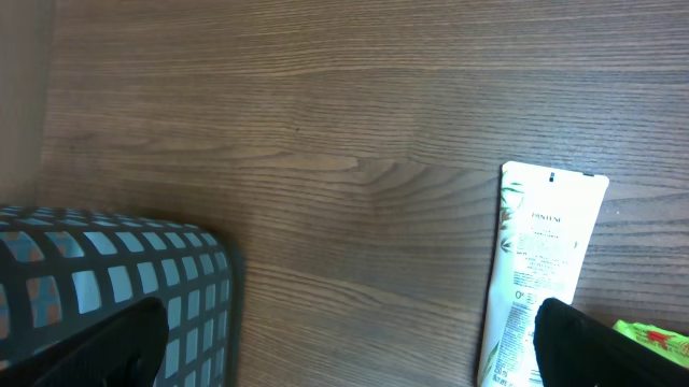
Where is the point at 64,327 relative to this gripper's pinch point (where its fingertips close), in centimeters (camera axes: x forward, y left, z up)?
(8.7, 14.8, -3.7)

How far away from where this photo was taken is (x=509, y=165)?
0.30 metres

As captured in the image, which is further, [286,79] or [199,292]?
[286,79]

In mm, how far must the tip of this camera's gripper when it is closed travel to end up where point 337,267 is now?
257

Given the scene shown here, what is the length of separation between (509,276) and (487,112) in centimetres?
14.2

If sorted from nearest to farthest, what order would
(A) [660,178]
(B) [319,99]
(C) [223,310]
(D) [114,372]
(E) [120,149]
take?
(D) [114,372]
(A) [660,178]
(C) [223,310]
(B) [319,99]
(E) [120,149]

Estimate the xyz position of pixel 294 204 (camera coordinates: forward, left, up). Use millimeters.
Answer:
(366, 54, -11)

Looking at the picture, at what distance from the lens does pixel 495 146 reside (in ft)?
1.00

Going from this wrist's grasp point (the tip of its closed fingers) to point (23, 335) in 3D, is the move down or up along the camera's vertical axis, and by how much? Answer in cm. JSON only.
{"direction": "down", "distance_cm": 3.3}

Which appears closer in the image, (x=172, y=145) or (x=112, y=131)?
(x=172, y=145)

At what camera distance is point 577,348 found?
76mm

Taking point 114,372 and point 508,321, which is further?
point 508,321

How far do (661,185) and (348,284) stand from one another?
271mm

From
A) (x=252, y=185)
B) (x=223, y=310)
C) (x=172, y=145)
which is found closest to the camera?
(x=223, y=310)

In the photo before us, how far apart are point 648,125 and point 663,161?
30 millimetres

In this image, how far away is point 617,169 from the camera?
276mm

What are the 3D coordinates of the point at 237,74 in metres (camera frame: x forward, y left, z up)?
(0.392, 0.122, 0.135)

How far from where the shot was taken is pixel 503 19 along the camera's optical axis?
305 mm

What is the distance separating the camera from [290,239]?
0.37m

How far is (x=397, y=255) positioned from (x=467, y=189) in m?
0.09

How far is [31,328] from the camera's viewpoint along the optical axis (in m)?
0.17

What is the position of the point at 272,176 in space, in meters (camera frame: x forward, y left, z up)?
(0.375, 0.078, 0.019)

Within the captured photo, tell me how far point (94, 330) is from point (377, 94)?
30.8 cm

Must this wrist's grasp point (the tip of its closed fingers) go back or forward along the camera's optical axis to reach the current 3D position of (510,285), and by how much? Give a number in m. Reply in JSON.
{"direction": "forward", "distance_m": 0.184}

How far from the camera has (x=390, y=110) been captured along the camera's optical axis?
0.34 meters

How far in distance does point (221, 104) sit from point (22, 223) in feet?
0.76

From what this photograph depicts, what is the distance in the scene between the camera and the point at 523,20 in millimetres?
299
